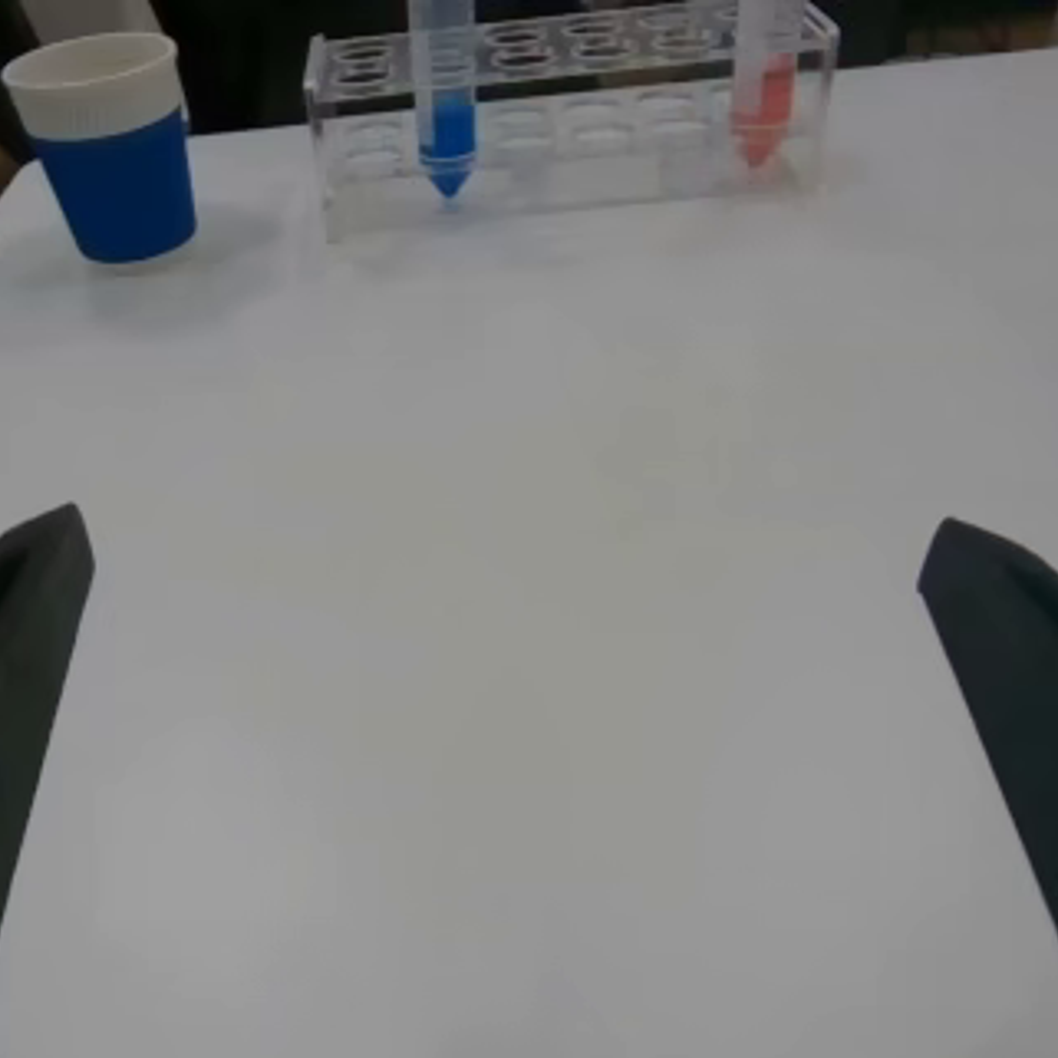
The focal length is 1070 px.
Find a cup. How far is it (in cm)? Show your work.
Pixel: (120, 212)
Opposite edges: (40, 158), (184, 140)
Span in the image = √((184 − 40)² + (158 − 140)²) = 145 px
Real span ≈ 6.3 cm
Distance from the camera = focal length × real span / span in the image = 1070 × 6.3 / 145 = 46.5 cm
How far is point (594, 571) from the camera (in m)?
0.328
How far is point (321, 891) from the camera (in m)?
0.256
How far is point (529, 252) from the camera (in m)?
0.488
